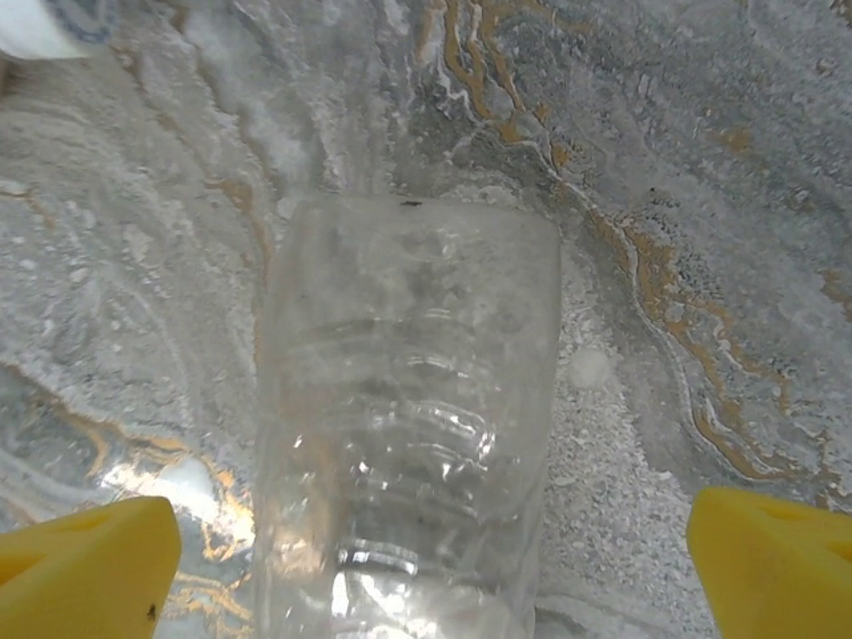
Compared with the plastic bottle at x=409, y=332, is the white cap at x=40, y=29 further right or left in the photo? Left.
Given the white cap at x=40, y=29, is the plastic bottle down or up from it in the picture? Down.
